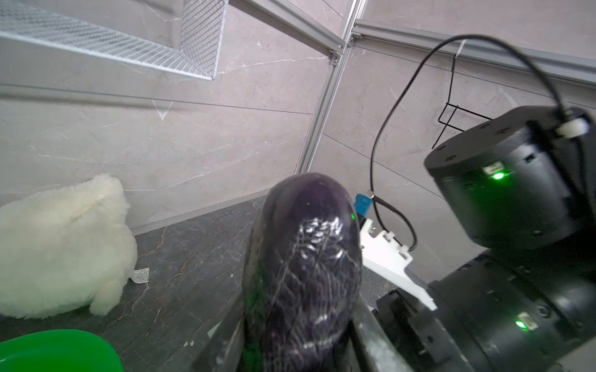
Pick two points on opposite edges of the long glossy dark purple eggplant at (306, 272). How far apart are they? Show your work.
True size ≈ 4.0 cm
Edges: (244, 269), (360, 276)
Size in pixels = √((360 - 244)² + (276 - 269)²) = 116 px
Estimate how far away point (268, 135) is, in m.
0.562
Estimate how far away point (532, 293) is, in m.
0.116
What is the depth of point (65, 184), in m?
0.303
